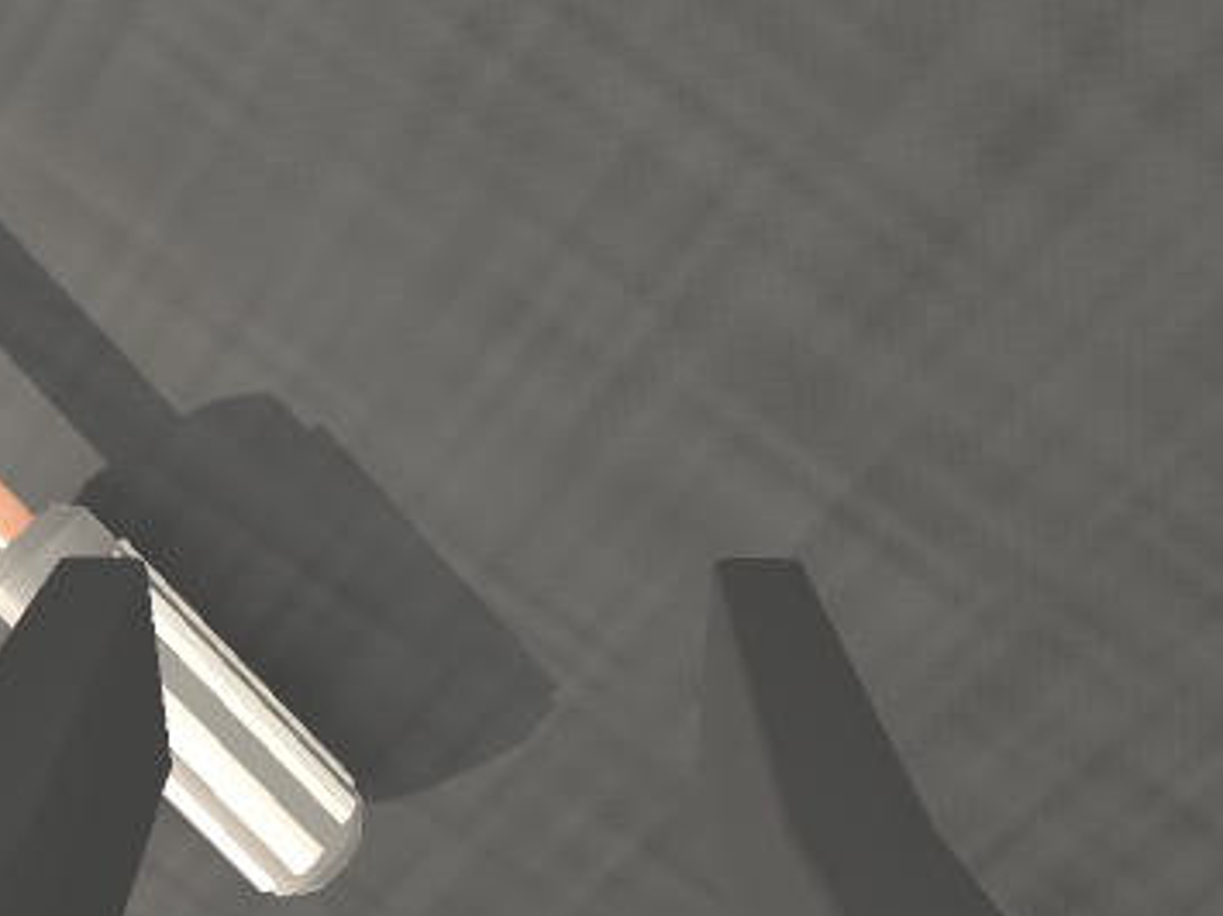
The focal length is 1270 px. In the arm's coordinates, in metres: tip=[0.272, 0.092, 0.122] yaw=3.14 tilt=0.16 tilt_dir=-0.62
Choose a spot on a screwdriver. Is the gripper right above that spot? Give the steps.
Screwdriver: at (211, 693)
Going straight down, the gripper lands at: (522, 377)
Gap right in the image ≈ -0.039 m
Gap up in the image ≈ -0.042 m
Image right, in the arm's axes = (cos(yaw), sin(yaw)) = (cos(3.14), sin(3.14)) = (-1.000, 0.002)
Image up, in the arm's axes = (-sin(yaw), cos(yaw)) = (-0.002, -1.000)
Move = gap right × image right + gap up × image up = -0.039 × (-1.000, 0.002) + (-0.042) × (-0.002, -1.000) = (0.039, 0.042) m
New position = tip + move = (0.272, 0.092) + (0.039, 0.042) = (0.311, 0.134) m
Length of the move = √(0.039² + 0.042²) = 0.057 m
Lined up (within 0.02 m)? 0.057 ≥ 0.02, so no
